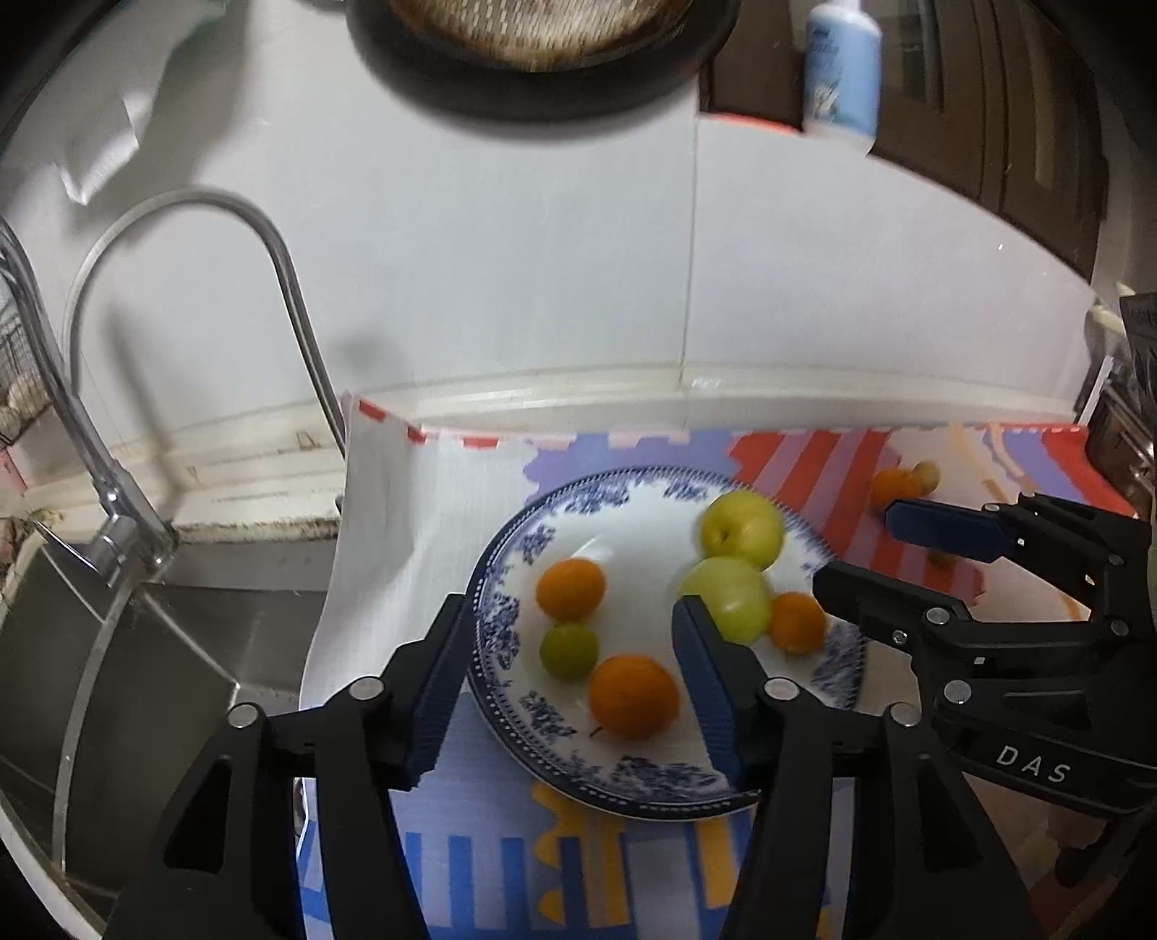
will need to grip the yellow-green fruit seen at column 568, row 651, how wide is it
About 2.8 centimeters, judging by the image.
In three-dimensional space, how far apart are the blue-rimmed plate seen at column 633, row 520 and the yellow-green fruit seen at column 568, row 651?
I get 10.8 centimeters.
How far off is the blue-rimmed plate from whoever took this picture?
It's roughly 28.0 centimeters from the lens.
